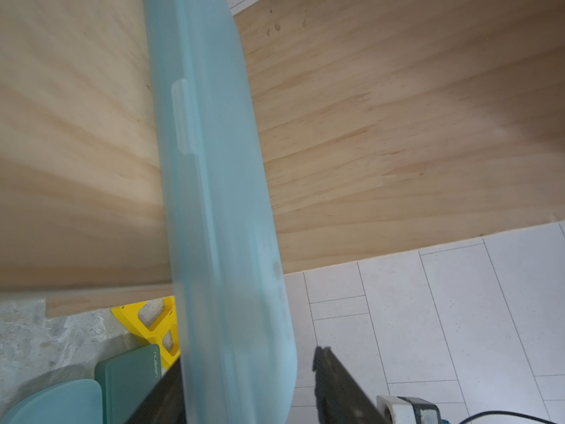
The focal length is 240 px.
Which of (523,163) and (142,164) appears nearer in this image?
(142,164)

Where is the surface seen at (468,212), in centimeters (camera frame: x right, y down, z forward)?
(9.1, 0.1, 12.7)

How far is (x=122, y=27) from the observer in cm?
8.0

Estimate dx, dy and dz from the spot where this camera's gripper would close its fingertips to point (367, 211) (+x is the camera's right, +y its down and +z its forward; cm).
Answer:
(5.7, -5.4, 4.8)

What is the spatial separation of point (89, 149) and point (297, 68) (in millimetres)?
148

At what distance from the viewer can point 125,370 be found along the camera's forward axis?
0.24 metres

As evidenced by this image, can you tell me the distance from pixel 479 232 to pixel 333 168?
3.03 inches

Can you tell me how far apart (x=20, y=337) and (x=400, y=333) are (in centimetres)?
62.6

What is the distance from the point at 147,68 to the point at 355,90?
117 millimetres

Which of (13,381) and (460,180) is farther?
(13,381)

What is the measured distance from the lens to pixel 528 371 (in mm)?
491

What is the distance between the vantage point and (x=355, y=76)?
15.5cm

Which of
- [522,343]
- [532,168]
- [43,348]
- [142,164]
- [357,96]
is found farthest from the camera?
[522,343]

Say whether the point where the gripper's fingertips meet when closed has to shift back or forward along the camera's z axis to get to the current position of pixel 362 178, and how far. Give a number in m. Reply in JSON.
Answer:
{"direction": "forward", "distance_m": 0.052}

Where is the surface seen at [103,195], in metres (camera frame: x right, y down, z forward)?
(-0.048, -0.004, 0.058)

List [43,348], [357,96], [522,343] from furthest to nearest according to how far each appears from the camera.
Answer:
[522,343] > [43,348] > [357,96]

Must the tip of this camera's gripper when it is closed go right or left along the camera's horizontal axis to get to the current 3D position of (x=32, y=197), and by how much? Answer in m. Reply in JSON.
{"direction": "left", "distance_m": 0.041}

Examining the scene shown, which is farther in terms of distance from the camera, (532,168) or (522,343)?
(522,343)

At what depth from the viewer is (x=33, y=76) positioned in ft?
0.16

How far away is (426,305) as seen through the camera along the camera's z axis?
1.786 feet

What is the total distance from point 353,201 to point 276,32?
130 mm

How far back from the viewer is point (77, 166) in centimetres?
5.3

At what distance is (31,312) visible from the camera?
180mm

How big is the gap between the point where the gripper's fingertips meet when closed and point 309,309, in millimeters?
536

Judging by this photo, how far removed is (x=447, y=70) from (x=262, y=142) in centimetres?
10.9

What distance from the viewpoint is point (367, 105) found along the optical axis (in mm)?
150

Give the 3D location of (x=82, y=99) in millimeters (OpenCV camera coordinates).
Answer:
(-52, -27, 58)
